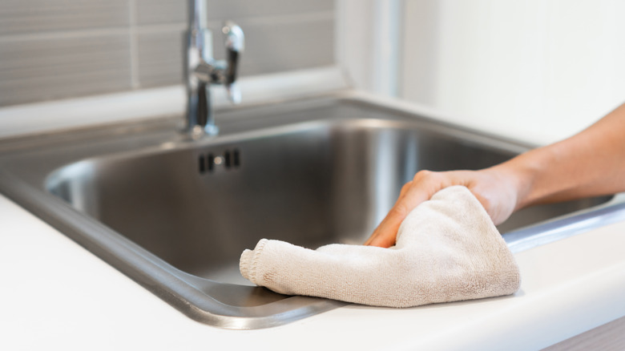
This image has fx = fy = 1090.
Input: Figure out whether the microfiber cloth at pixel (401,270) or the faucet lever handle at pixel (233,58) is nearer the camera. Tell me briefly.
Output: The microfiber cloth, by the look of it.
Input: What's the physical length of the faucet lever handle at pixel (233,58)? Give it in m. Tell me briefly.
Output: Probably 0.11 metres.
